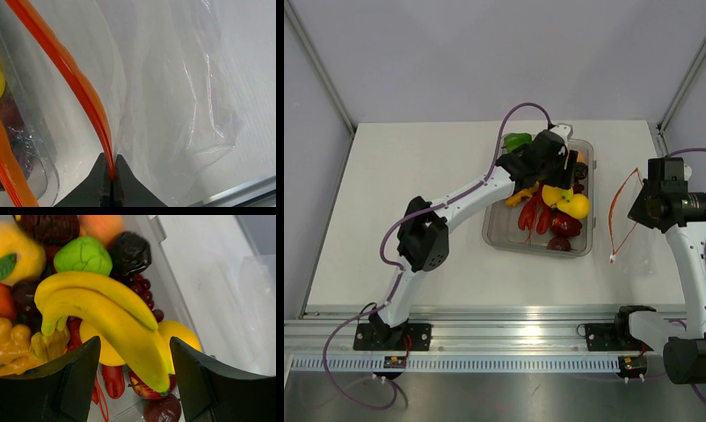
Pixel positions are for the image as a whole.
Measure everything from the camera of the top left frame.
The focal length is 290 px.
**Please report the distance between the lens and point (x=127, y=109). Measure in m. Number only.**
0.35

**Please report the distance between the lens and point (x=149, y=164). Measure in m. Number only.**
0.36

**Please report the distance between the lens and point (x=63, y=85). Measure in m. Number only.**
0.35

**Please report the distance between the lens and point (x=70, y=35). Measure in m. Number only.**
0.34

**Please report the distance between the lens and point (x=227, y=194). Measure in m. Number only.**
0.37

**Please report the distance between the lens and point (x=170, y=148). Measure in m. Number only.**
0.36

